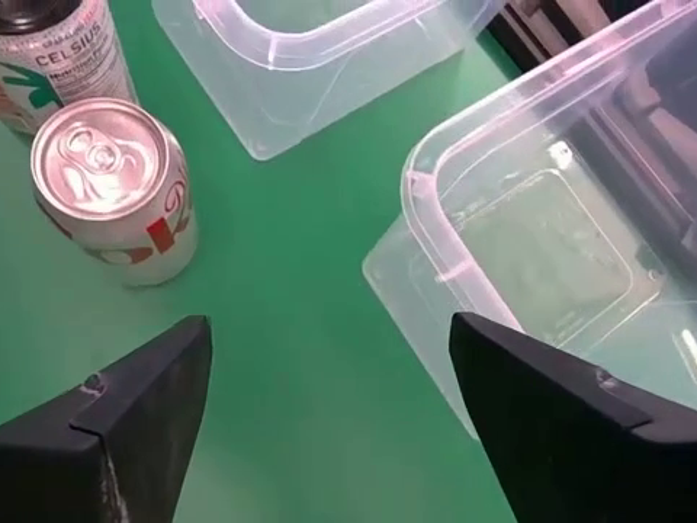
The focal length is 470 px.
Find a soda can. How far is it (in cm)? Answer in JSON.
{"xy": [44, 42], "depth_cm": 17.4}
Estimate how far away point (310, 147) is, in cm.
34.3
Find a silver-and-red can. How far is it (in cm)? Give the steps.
Position in the image: (108, 157)
Opposite edges: (71, 238), (173, 136)
Size in pixels = √((173 − 71)² + (238 − 136)²) = 144 px
Real size ≈ 6.0 cm
Depth = focal length × real size ÷ size in pixels = 470 × 6.0 ÷ 144 = 19.6 cm
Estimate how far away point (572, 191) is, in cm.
36.8
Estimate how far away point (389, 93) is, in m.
0.364
